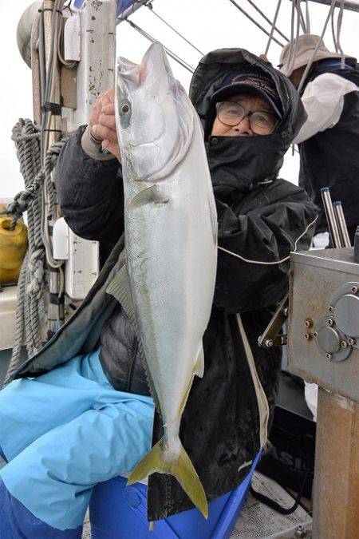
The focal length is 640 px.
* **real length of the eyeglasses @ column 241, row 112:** 0.15 m.
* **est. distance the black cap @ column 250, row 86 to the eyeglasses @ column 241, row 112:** 0.07 m.
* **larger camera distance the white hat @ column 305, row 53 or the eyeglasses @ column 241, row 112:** The white hat.
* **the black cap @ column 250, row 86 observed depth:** 1.50 m.
